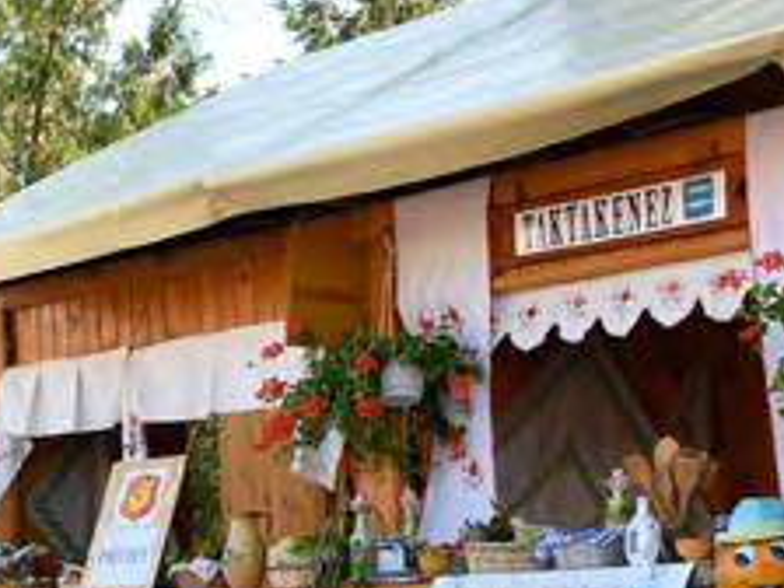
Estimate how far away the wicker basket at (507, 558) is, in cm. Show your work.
Edge pixels: (462, 556), (540, 557)
True size ≈ 30.2 cm
Size in the image = √((540 − 462)² + (557 − 556)²) = 78 px
Focal length ≈ 2290 px
Depth = focal length × true size ÷ size in the image = 2290 × 30.2 ÷ 78 = 886.6 cm
